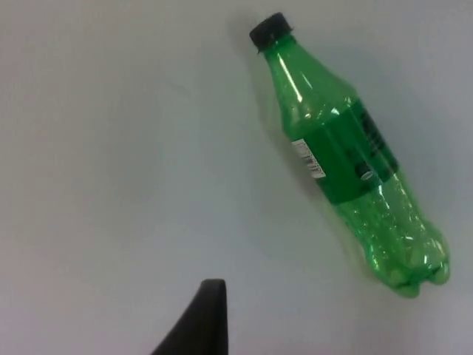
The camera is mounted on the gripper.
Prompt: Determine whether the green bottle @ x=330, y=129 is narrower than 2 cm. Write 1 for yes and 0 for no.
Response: 0

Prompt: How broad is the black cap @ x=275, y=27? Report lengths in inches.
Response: 0.7 in.

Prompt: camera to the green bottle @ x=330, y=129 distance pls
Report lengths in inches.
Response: 12.3 in.

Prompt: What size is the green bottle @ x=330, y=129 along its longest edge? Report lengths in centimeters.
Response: 22.6 cm.

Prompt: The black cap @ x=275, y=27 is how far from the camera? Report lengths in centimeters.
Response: 32.8 cm.

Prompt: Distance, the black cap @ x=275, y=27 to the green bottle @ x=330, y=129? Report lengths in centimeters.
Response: 8.5 cm.

